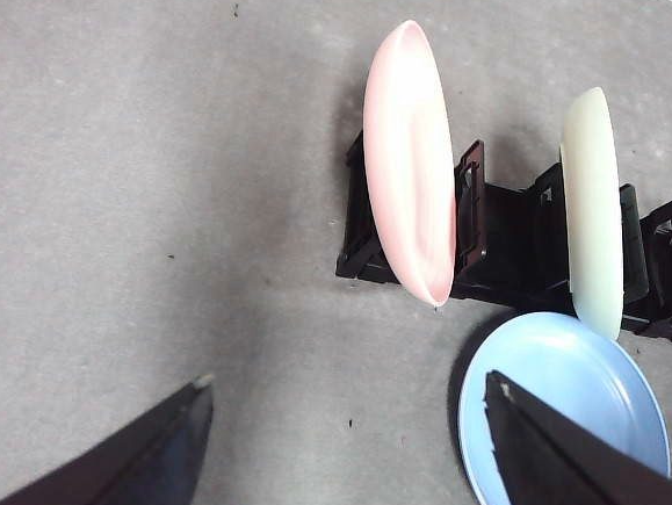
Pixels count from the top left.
(1) Can you tell how far the blue plate is from the camera? Roughly is fine. It may not be in the frame, in which case answer "absent".
Solution: Approximately 17 in
(2) How far does point x=40, y=216 lie from the point of view of this shot? Roughly is fine.
Solution: Approximately 15 in
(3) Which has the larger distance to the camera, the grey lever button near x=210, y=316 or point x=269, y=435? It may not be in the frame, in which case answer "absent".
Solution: absent
(4) What is the distance between the camera and the rack near x=504, y=240? Roughly is fine. It may not be in the frame, in which case answer "absent".
Solution: Approximately 19 in
